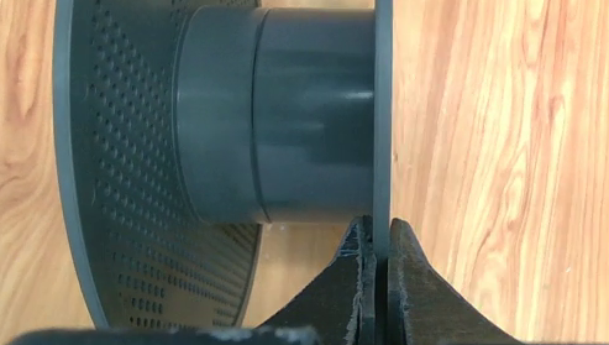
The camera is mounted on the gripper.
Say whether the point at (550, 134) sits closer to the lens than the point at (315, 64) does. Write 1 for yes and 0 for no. 0
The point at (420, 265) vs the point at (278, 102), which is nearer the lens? point at (420, 265)
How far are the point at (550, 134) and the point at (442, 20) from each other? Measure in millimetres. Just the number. 90
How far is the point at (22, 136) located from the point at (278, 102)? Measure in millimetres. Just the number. 221
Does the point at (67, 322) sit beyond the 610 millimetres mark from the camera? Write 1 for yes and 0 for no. 0
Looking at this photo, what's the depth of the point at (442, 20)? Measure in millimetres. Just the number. 300
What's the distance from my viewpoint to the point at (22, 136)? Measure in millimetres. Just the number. 328
